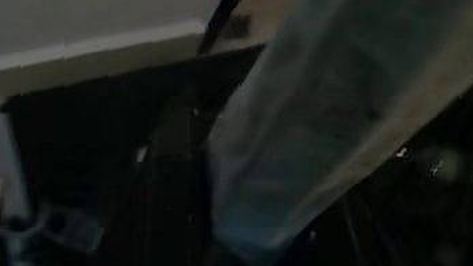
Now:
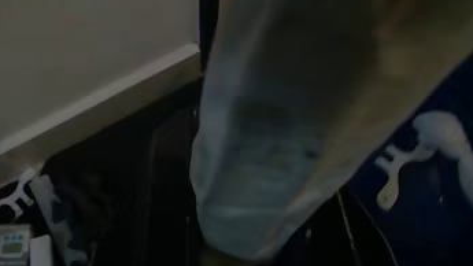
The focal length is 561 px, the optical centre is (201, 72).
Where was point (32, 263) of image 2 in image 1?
out of view
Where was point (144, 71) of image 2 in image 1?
[141, 36]
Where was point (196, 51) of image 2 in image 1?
[200, 30]
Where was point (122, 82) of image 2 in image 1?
[116, 40]
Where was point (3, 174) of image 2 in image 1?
out of view
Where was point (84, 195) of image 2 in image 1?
[44, 147]
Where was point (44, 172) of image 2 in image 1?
[3, 110]
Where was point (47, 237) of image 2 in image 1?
out of view
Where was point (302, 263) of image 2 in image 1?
on the gripper
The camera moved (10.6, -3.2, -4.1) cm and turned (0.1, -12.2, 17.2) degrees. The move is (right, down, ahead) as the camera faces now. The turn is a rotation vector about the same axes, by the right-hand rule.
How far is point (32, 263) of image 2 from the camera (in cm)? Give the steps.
Same point in image 1: out of view, so can't triangulate
Depth ~ 50.9 cm
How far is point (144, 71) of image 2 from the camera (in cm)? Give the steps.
Same point in image 1: (141, 36)
Lens distortion: small
With the camera's turn undone = (141, 36) rotated by (-0.1, 12.2, -17.2) degrees = (251, 39)
Parallax in x = 251 - 144 = 107 px
Pixels from centre = 251 - 201 = 50 px
Depth = (focal length * move right - pixels from centre * move ahead) / parallax = (561 * 10.6 - 50 * (-4.1)) / 107 = (5946.6 - (-205)) / 107 = 6151.6 / 107 = 57.5 cm
